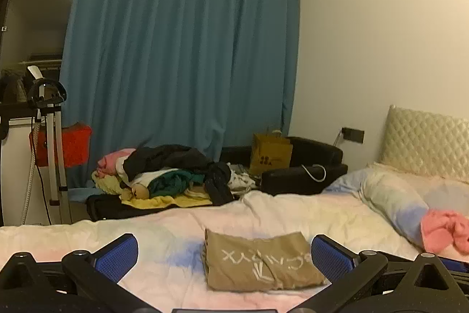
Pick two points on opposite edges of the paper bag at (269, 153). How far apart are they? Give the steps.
True size ≈ 29.7 cm
Opposite edges: (251, 151), (291, 156)
Size in pixels = sqrt((291 - 251)^2 + (156 - 151)^2) = 40 px
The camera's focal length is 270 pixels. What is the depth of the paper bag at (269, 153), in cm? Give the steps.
Depth = focal length * true size / size in pixels = 270 * 29.7 / 40 = 200.5 cm
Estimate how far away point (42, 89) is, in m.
1.07
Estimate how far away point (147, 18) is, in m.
1.63
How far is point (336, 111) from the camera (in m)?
1.81
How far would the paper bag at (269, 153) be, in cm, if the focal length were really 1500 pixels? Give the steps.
Depth = focal length * true size / size in pixels = 1500 * 29.7 / 40 = 1113.8 cm
